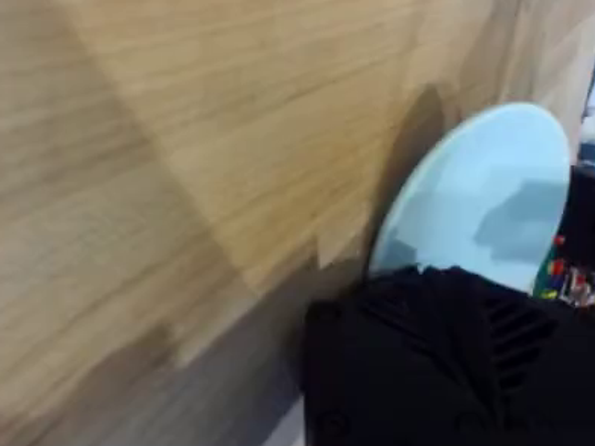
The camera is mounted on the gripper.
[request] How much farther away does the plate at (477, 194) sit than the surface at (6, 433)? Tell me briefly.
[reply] 118mm behind.
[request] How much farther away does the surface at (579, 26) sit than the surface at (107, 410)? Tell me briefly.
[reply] 452mm behind.
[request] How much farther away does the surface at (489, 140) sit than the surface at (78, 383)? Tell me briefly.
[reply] 101mm behind.
